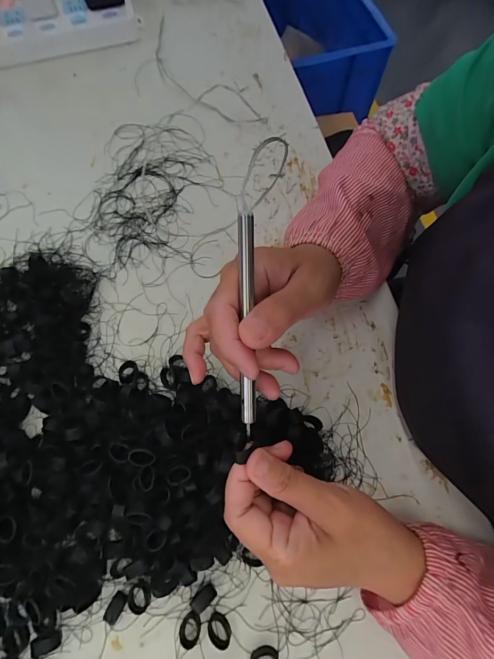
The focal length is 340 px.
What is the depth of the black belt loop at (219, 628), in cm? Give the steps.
Edges: (215, 610), (223, 650)
Real size parallel to the image plane ≈ 3.1 cm
Size in the image = √((223 − 215)² + (650 − 610)²) = 41 px
Depth = focal length × real size ÷ size in the image = 340 × 3.1 ÷ 41 = 25.7 cm
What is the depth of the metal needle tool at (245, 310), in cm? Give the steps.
Edges: (245, 213), (248, 439)
Real size parallel to the image plane ≈ 13.3 cm
Size in the image = √((248 − 245)² + (439 − 213)²) = 226 px
Depth = focal length × real size ÷ size in the image = 340 × 13.3 ÷ 226 = 20.0 cm
